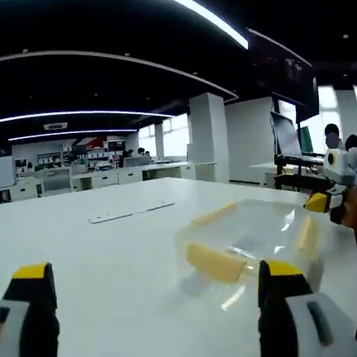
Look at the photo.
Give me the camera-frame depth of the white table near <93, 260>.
9.8 inches

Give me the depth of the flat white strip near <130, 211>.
20.3 inches

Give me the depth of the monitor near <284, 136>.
32.4 inches

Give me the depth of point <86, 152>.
209.3 inches

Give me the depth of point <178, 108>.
217.5 inches

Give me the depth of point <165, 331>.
4.8 inches

